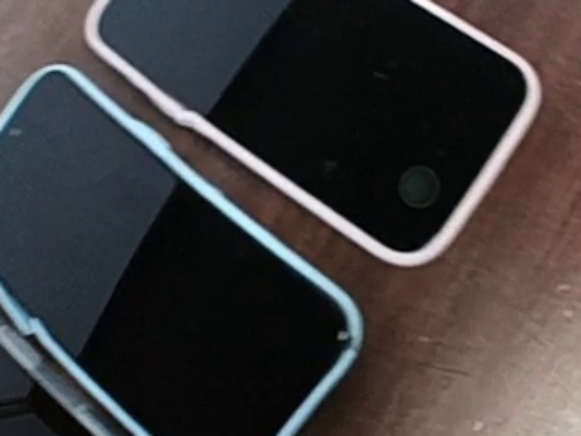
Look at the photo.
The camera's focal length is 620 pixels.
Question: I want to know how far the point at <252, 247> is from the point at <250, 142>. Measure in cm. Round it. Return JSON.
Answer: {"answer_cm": 3}

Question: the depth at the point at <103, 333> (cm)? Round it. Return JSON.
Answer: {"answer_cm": 19}

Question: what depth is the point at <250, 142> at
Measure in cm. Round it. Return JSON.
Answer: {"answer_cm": 19}

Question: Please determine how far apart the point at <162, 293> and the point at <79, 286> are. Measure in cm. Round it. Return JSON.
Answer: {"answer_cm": 3}

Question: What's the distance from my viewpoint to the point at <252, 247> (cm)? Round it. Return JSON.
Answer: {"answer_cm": 18}

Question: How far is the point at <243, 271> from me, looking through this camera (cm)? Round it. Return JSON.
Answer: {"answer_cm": 18}

